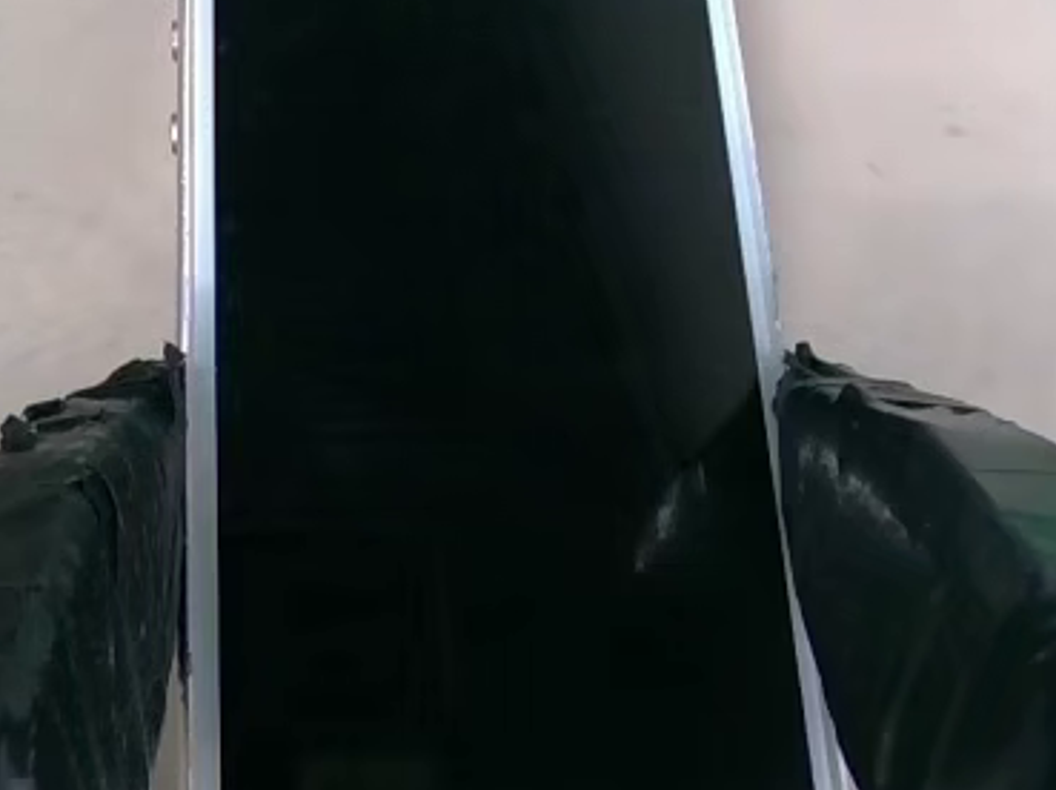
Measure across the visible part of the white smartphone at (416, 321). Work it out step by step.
Physical span ≈ 5.5 cm
Opposite edges: (180, 324), (773, 317)
Span in pixels = √((773 − 180)² + (324 − 317)²) = 593 px
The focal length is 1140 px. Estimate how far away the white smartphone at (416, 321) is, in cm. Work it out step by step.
Distance = focal length × physical span / span in pixels = 1140 × 5.5 / 593 = 10.6 cm
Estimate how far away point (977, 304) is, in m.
0.121
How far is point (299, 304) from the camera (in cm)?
10.3
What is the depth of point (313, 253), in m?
0.104
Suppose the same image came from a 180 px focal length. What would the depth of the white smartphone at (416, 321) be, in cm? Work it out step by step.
Distance = focal length × physical span / span in pixels = 180 × 5.5 / 593 = 1.7 cm
